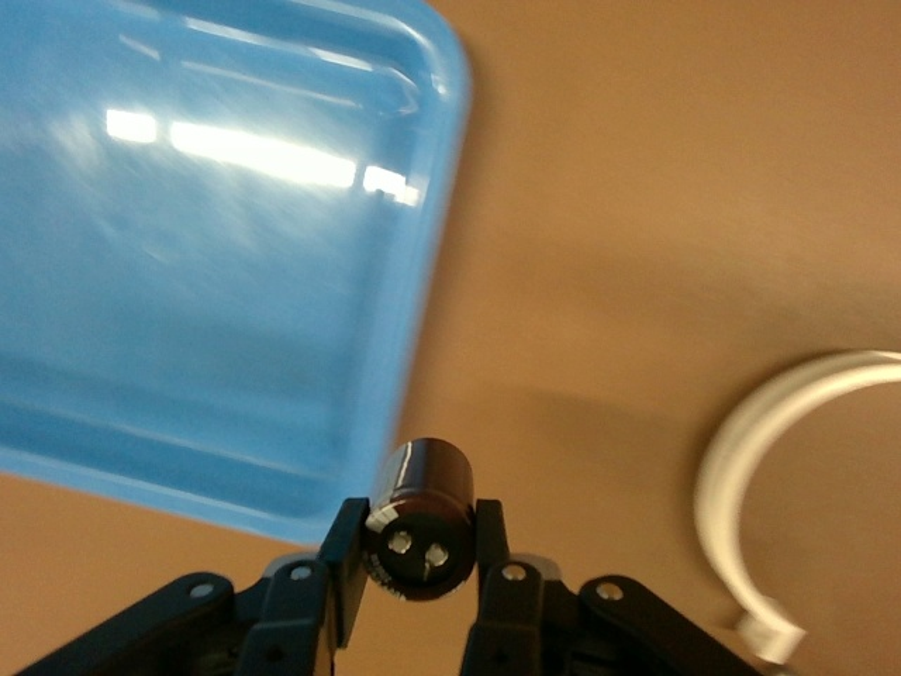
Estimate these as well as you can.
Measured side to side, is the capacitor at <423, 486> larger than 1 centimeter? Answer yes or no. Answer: Yes.
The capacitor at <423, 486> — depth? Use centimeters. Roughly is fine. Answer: Approx. 14 centimeters.
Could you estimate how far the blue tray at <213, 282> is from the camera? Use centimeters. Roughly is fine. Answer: Approx. 28 centimeters.
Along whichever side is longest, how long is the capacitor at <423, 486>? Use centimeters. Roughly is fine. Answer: Approx. 5 centimeters.
